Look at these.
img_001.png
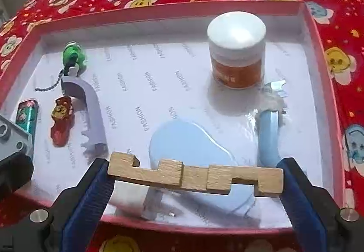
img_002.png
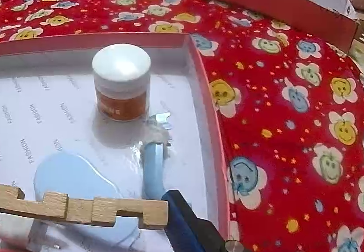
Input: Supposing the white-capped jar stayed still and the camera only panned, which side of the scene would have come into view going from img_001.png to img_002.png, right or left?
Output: right
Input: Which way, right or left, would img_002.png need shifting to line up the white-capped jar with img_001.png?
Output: right
